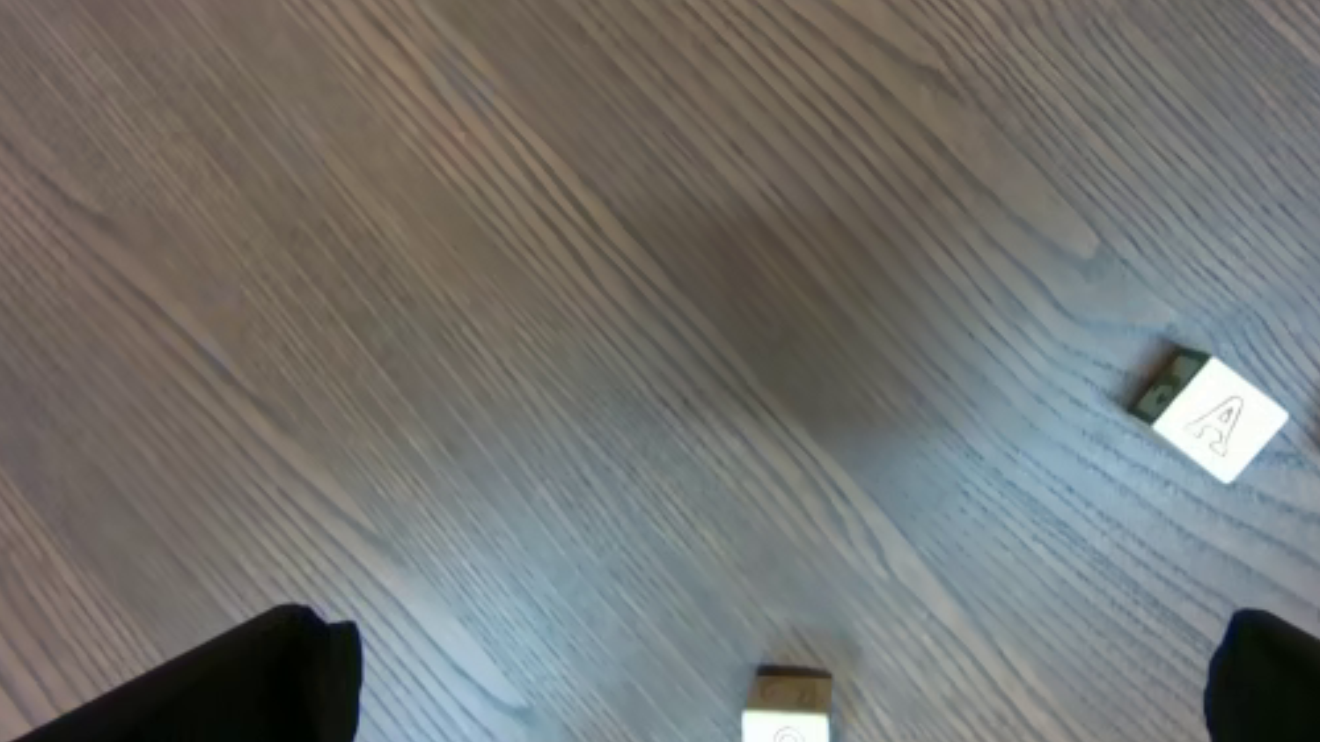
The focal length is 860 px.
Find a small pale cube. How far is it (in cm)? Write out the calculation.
Position in the image: (785, 719)
Opposite edges: (743, 732), (830, 732)
Apparent size = 830 − 743 = 87 px
True size ≈ 3.1 cm
Distance = focal length × true size / apparent size = 860 × 3.1 / 87 = 30.6 cm
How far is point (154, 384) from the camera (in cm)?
36.3
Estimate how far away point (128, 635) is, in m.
0.38
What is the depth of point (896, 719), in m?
0.33
